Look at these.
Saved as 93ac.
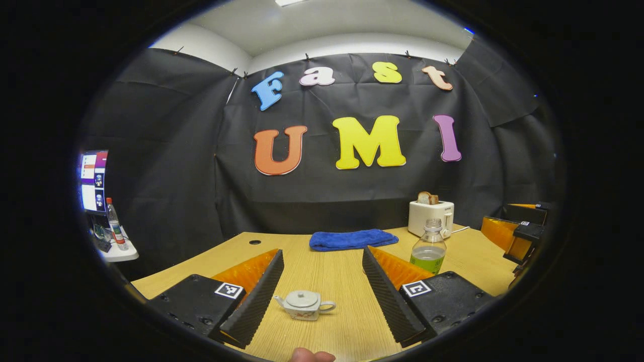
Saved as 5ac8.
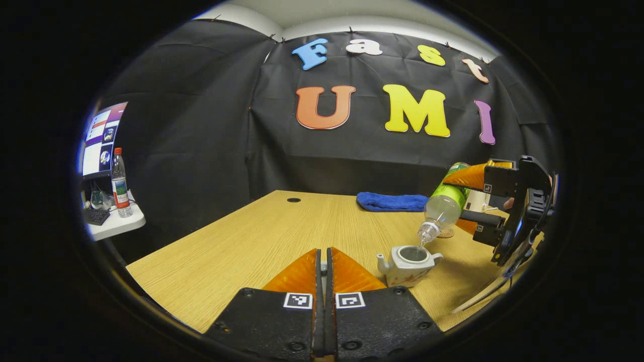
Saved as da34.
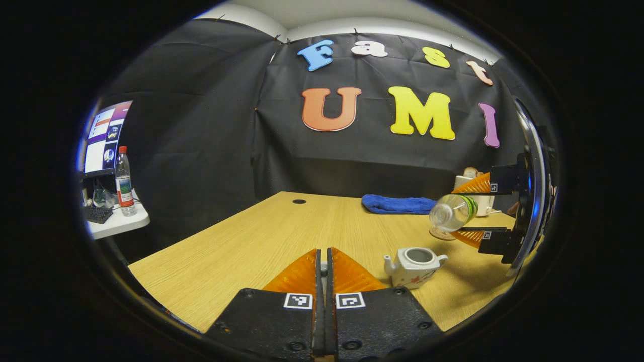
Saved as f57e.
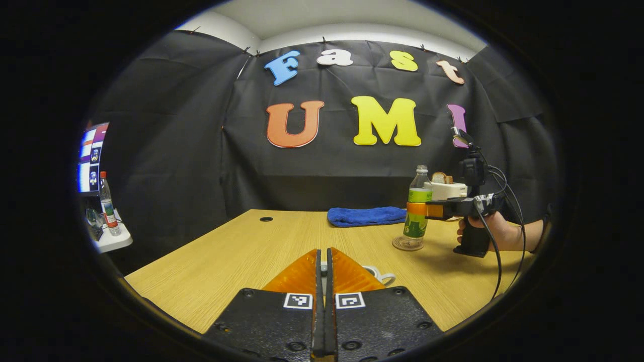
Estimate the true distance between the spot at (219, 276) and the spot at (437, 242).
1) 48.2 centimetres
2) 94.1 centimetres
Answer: 1
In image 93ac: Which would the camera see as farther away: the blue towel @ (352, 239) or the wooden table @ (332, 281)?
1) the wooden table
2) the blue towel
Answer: 2
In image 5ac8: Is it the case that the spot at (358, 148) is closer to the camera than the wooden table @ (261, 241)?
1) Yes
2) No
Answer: 2
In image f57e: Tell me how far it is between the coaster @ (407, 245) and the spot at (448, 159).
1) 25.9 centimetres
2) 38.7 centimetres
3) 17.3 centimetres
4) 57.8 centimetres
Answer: 4
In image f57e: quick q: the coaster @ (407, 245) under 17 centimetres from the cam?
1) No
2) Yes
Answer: 1
